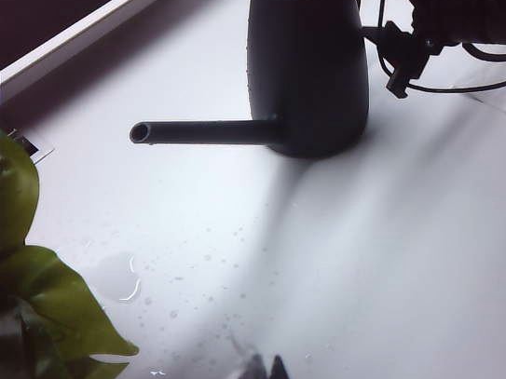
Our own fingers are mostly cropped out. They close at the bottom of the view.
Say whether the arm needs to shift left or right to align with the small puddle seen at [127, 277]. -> left
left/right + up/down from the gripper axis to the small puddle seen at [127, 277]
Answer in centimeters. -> left by 16.8, down by 18.6
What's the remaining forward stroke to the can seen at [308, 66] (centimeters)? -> 33.0
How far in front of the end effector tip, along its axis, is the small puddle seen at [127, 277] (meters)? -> 0.262
